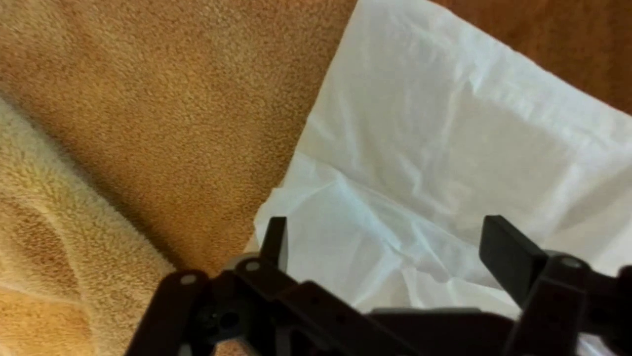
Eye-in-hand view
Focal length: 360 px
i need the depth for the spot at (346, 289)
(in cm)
around 21.0 centimetres
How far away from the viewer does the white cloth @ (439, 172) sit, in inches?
around 7.6 inches
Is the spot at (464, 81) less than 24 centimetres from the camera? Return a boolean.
true
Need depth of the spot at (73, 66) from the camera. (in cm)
around 20.9 centimetres
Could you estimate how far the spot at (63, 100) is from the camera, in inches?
around 8.5 inches
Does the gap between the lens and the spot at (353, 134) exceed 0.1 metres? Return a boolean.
true
